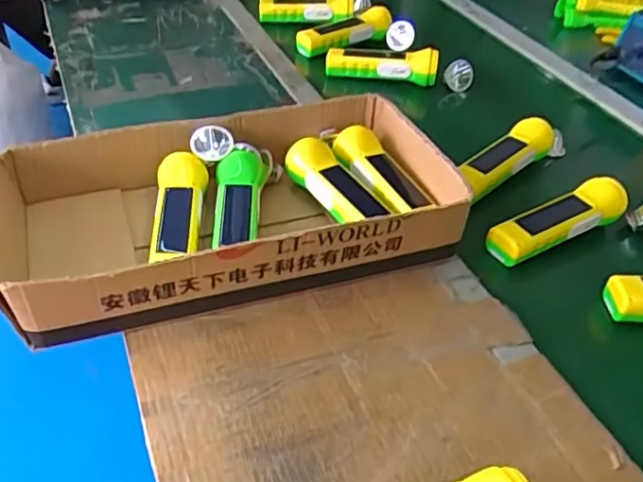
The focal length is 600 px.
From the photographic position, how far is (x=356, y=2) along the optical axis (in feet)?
3.62

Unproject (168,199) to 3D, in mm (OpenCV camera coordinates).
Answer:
(-155, -41, 600)

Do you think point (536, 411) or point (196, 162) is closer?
point (536, 411)

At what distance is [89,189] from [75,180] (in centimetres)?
1.9

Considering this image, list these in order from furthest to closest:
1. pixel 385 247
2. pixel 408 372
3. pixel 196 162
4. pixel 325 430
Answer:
pixel 196 162
pixel 385 247
pixel 408 372
pixel 325 430

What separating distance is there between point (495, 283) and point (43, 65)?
1.60m

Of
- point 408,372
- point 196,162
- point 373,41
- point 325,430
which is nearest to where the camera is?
point 325,430

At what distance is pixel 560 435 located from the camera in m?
0.47

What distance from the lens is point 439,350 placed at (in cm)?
52.0

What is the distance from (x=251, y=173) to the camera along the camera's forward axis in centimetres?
61.2

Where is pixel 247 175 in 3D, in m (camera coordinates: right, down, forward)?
(-0.076, -0.066, 0.607)

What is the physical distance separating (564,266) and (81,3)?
0.91 m

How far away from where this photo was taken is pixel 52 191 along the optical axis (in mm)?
606

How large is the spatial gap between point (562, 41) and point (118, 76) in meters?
0.81

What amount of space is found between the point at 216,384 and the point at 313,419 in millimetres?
83

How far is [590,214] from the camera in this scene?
2.123 feet

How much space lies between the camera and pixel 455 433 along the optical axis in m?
0.46

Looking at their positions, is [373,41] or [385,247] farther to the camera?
[373,41]

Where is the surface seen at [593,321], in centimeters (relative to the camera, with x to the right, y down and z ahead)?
(26.6, 8.0, 59.8)

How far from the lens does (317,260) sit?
1.746 ft

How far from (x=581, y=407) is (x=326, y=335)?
0.21m

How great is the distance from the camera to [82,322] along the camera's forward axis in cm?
47.4
